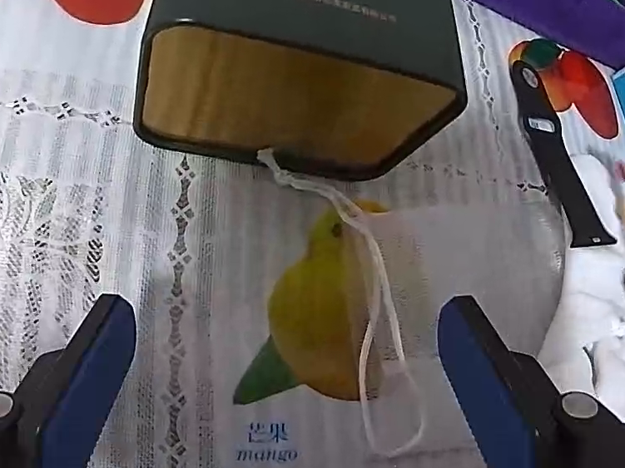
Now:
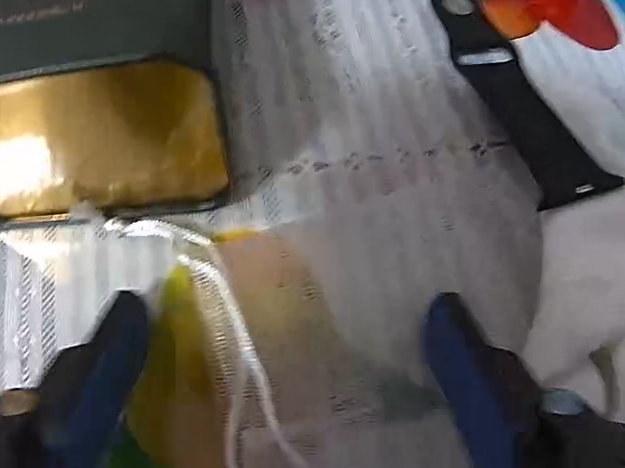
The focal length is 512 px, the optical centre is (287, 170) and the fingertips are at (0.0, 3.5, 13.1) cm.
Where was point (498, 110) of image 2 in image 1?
[541, 164]
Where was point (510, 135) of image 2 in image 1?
[546, 185]
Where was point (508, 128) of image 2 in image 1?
[548, 180]
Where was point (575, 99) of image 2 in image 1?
[589, 172]
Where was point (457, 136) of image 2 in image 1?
[511, 174]
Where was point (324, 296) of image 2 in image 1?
[428, 269]
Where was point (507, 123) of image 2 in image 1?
[549, 176]
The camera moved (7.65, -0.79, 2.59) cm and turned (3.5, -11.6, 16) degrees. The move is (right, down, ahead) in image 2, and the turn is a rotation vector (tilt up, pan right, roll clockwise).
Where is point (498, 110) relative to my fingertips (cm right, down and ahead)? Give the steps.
Same point in image 1: (541, 164)
Lens distortion: too large to triangulate
Depth ≈ 14.3 cm
Right of the camera ≈ 6.3 cm
Down from the camera ≈ -1.8 cm
From the fingertips = (right, down, depth) - fingertips = (6.3, -1.8, 14.3) - (0.0, 3.5, 13.1) = (6.3, -5.3, 1.2) cm
Would the fingertips close on that exact spot? no
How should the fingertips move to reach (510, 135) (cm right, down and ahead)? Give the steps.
Same point in image 1: (546, 185)
Lens distortion: too large to triangulate
Depth ≈ 13.8 cm
Right of the camera ≈ 6.5 cm
Down from the camera ≈ -1.0 cm
From the fingertips = (right, down, depth) - fingertips = (6.5, -1.0, 13.8) - (0.0, 3.5, 13.1) = (6.5, -4.5, 0.7) cm
Would the fingertips close on that exact spot? no
